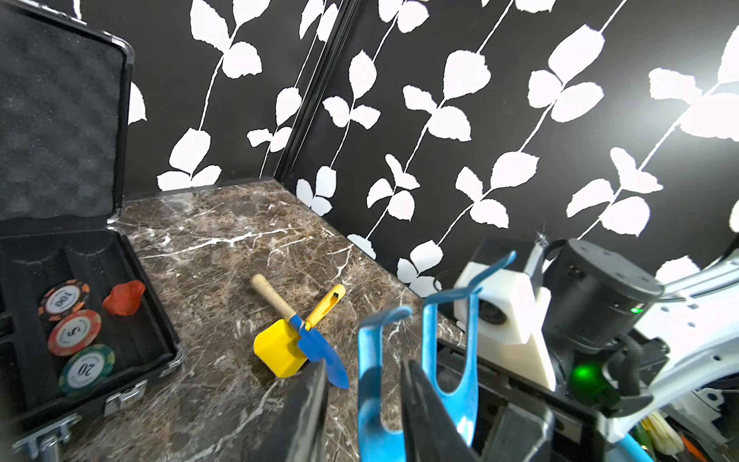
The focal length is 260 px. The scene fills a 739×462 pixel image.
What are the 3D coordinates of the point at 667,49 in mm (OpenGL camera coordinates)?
(568, 303, -480)

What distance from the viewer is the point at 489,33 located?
0.570 meters

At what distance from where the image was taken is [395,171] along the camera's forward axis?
28.08 inches

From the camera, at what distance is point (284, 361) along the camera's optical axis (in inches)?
13.55

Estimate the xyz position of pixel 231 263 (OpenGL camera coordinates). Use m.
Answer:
(-0.225, -0.063, -0.445)

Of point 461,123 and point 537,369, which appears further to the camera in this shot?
point 461,123

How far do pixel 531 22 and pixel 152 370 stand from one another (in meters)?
0.820

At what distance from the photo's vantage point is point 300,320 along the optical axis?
39.1 cm

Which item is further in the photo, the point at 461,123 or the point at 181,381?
the point at 461,123

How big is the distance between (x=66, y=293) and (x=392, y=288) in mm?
542

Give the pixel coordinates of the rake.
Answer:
(369, 359)

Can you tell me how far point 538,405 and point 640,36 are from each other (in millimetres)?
696

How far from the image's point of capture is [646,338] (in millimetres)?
223

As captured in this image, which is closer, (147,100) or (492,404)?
(492,404)

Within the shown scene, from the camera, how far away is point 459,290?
5.23 inches

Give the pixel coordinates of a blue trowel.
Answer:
(323, 352)

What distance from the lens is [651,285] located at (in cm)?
17.3

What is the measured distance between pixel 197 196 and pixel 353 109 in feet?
1.438

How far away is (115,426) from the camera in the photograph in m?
0.233

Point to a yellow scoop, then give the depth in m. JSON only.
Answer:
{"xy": [279, 352], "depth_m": 0.349}
